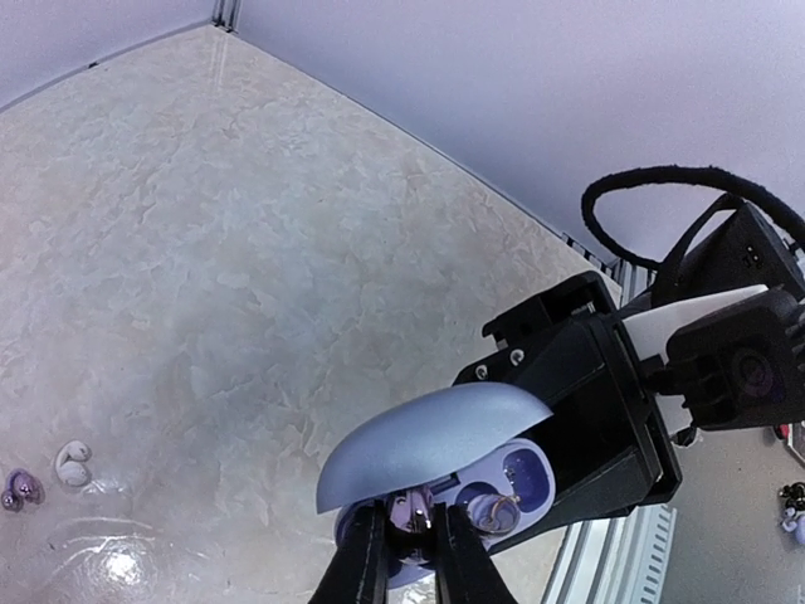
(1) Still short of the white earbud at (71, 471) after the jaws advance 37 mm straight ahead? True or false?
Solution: True
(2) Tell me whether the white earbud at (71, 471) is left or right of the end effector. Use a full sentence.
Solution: Horizontally, the white earbud at (71, 471) is offset from the gripper to the left.
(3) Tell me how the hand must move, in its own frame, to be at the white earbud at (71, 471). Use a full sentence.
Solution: Measured from the fingertips in gripper coordinates, the white earbud at (71, 471) lies 201 mm to the left, 92 mm down and 75 mm forward.
